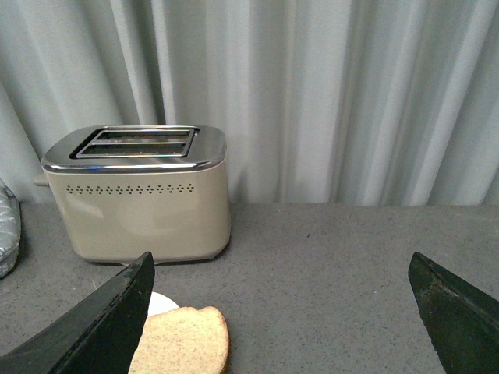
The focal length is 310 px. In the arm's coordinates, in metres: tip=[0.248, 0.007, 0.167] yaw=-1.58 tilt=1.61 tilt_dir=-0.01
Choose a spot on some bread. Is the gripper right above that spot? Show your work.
Bread: at (183, 339)
Going straight down, the gripper lands: below the picture
Gap right in the picture ~ -0.090 m
Gap up in the picture ~ 0.157 m
Picture right, in the arm's axes = (cos(yaw), sin(yaw)) = (cos(-1.58), sin(-1.58)) = (-0.009, -1.000)
Picture up, in the arm's axes = (-sin(yaw), cos(yaw)) = (1.000, -0.009)
Move = gap right * picture right + gap up * picture up = -0.090 * (-0.009, -1.000) + 0.157 * (1.000, -0.009) = (0.158, 0.089) m
New position = tip + move = (0.248, 0.007) + (0.158, 0.089) = (0.406, 0.096) m
Length of the move = sqrt(0.158**2 + 0.089**2) = 0.181 m
Lined up (within 0.02 m)? 0.181 >= 0.02, so no
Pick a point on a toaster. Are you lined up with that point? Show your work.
Toaster: at (141, 202)
Going straight down, the gripper lands: below the picture
Gap right in the picture ~ -0.160 m
Gap up in the picture ~ 0.291 m
Picture right, in the arm's axes = (cos(yaw), sin(yaw)) = (cos(-1.58), sin(-1.58)) = (-0.009, -1.000)
Picture up, in the arm's axes = (-sin(yaw), cos(yaw)) = (1.000, -0.009)
Move = gap right * picture right + gap up * picture up = -0.160 * (-0.009, -1.000) + 0.291 * (1.000, -0.009) = (0.292, 0.157) m
New position = tip + move = (0.248, 0.007) + (0.292, 0.157) = (0.540, 0.164) m
Length of the move = sqrt(0.292**2 + 0.157**2) = 0.332 m
Lined up (within 0.02 m)? 0.332 >= 0.02, so no
